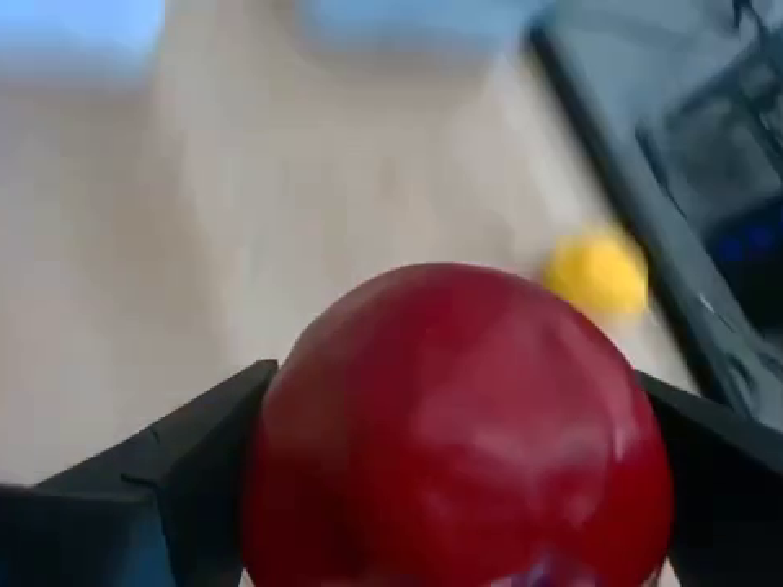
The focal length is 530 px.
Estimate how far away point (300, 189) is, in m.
0.27
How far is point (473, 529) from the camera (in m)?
0.06
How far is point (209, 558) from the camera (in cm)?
7.2
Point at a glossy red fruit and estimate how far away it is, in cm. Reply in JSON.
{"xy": [459, 463], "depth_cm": 6.3}
